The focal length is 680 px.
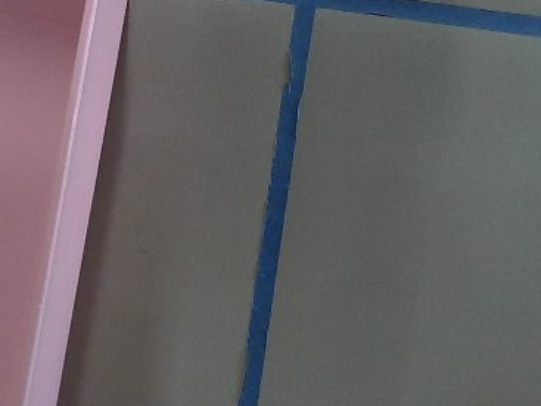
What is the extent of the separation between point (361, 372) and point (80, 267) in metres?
0.152

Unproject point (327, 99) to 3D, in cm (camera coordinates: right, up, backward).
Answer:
(2.9, 5.2, -34.8)

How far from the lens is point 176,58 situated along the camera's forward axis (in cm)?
34.2

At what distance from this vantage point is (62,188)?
0.785ft

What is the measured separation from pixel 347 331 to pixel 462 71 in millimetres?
143

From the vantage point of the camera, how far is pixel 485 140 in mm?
353

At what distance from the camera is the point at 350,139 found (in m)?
0.349

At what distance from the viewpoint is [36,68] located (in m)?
0.335

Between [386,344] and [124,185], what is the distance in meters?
0.155

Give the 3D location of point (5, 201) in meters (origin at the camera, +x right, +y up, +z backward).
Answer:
(-0.135, 0.000, -0.338)

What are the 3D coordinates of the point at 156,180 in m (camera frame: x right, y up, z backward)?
(-0.058, 0.011, -0.344)

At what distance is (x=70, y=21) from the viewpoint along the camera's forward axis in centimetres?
33.5

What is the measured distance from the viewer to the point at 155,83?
1.120ft

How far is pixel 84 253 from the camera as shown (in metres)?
0.343

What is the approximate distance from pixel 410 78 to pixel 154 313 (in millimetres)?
176

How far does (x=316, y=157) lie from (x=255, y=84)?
0.157 ft

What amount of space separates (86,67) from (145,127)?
0.337 ft

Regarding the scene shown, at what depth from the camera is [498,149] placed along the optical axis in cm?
35.4
